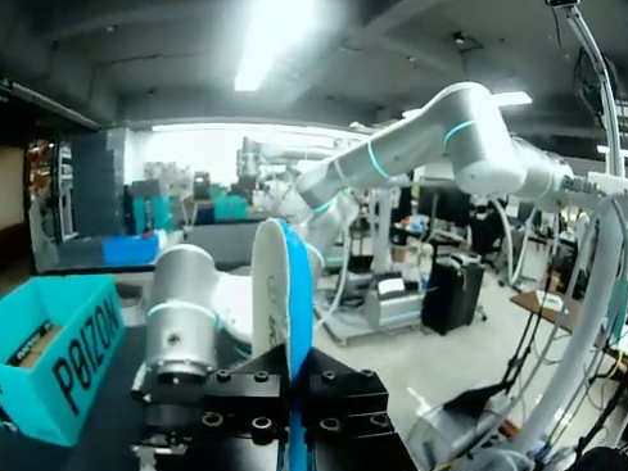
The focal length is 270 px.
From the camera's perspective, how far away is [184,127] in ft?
14.368

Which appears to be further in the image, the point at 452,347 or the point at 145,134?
the point at 145,134

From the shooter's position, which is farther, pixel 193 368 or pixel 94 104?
pixel 94 104

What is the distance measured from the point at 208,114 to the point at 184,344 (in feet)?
16.718

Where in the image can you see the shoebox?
(43, 359)

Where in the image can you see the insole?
(290, 308)

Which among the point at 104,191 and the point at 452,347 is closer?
the point at 104,191

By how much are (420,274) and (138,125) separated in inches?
204.84

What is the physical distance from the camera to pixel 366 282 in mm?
2044

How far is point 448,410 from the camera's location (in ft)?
2.605

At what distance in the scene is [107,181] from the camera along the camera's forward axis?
1328mm

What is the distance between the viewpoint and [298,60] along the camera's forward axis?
3.125 metres

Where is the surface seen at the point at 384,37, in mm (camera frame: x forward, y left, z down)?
(2408, -841, -2250)

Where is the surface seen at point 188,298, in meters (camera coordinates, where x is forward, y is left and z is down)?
(0.327, 0.167, 0.083)

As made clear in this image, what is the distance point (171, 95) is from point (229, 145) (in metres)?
1.581

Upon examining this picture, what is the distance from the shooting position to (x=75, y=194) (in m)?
1.235

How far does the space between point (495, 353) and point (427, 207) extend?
134.2 centimetres

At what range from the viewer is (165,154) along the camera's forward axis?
4366 mm

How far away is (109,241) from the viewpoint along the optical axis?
1.155 metres
